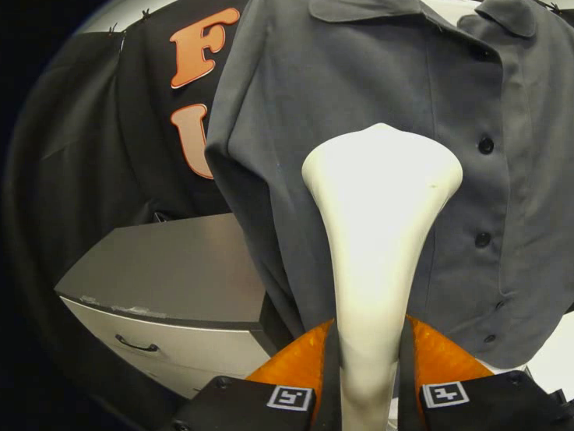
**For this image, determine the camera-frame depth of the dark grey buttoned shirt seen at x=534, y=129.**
The dark grey buttoned shirt seen at x=534, y=129 sits about 142 mm away.

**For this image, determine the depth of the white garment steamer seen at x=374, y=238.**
The white garment steamer seen at x=374, y=238 sits about 120 mm away.

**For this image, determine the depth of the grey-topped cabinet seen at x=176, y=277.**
The grey-topped cabinet seen at x=176, y=277 sits about 363 mm away.

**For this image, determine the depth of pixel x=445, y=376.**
Pixel x=445, y=376 sits about 61 mm away.

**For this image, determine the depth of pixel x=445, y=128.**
Pixel x=445, y=128 sits about 167 mm away.

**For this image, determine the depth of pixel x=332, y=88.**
Pixel x=332, y=88 sits about 180 mm away.

